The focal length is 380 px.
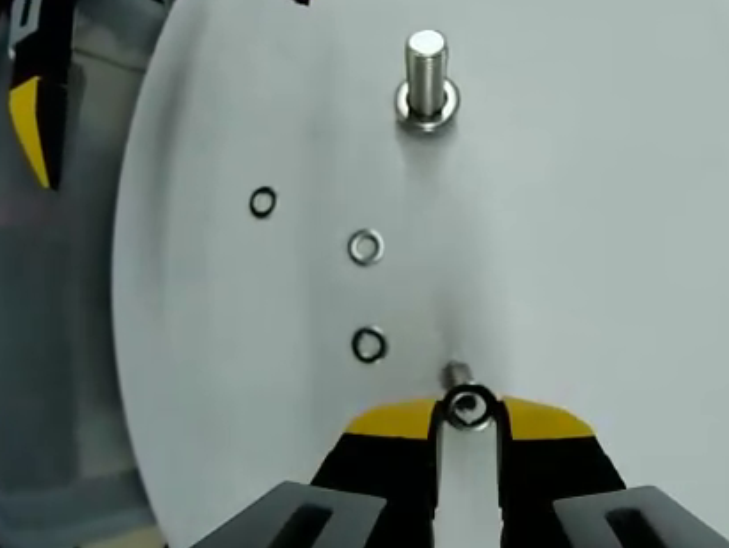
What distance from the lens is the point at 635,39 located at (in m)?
0.185

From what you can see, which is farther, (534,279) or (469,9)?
(469,9)

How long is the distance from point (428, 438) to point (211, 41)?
11.99 inches

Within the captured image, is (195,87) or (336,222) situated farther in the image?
(195,87)

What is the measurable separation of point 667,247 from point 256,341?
9.68 inches

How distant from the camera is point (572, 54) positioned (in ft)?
0.631

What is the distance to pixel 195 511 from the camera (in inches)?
7.96

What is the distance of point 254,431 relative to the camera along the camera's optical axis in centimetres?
20.0

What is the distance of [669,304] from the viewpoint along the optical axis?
0.166m

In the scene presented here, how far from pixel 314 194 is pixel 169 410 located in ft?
0.550

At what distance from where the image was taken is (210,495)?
0.201 metres

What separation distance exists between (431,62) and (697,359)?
0.227 m

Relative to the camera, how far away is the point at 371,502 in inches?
2.38

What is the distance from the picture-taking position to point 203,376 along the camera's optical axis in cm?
20.9

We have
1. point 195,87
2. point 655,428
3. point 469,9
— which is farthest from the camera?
point 195,87

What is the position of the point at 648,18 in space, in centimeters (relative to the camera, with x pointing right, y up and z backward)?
(21.5, 20.6, -18.4)

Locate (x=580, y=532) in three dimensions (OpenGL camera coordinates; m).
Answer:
(0.033, -0.046, -0.046)

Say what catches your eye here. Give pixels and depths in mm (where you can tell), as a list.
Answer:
- pale washer [366,245]: 200 mm
- held washer [469,408]
- tabletop [637,158]: 178 mm
